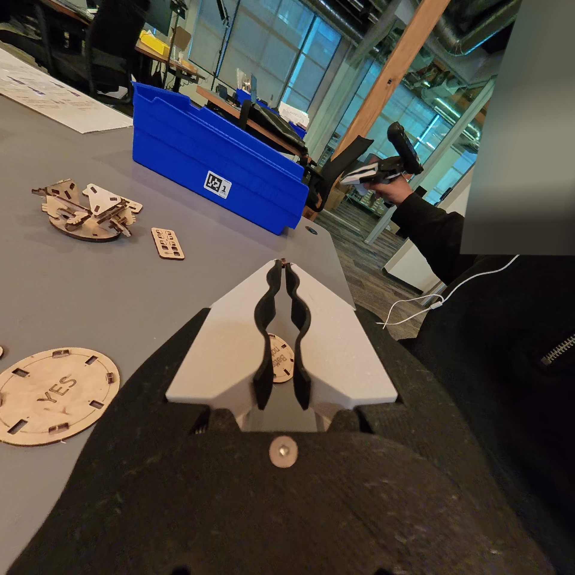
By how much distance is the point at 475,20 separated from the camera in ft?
8.848

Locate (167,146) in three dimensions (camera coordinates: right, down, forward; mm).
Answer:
(-183, -216, 368)

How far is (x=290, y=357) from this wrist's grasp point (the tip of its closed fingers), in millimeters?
113

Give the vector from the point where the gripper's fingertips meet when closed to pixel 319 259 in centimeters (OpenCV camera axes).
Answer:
(6.4, -4.1, 32.0)

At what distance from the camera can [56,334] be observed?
151 mm

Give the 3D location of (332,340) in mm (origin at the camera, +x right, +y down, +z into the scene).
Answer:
(15, 18, 82)

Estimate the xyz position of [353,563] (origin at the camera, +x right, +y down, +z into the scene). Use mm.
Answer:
(10, 43, 37)

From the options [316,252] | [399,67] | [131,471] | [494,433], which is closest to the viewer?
[131,471]

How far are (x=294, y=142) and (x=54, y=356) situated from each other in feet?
5.275

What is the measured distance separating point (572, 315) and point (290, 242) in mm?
367

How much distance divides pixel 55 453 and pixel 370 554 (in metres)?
0.148

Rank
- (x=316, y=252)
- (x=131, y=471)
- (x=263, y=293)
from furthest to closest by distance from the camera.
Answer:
(x=316, y=252), (x=263, y=293), (x=131, y=471)

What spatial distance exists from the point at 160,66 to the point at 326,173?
374.9cm

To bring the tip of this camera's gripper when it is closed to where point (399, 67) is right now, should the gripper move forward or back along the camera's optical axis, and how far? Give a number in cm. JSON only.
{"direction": "forward", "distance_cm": 201.3}

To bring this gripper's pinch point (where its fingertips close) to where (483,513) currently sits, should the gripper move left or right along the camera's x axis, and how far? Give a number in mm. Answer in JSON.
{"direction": "right", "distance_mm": 36}

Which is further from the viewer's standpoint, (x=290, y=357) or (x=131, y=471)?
(x=290, y=357)

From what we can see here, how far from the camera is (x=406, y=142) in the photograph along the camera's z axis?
543 mm

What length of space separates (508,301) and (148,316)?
1.087 feet

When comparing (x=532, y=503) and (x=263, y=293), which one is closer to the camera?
(x=263, y=293)

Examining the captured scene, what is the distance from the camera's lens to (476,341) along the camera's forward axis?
0.243 meters

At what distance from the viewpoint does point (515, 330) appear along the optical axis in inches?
8.57

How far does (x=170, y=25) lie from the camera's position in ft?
14.078

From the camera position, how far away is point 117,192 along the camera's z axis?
29.9 cm

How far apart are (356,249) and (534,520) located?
3.485m

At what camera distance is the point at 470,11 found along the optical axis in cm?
252.0

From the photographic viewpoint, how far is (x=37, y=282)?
0.552 ft
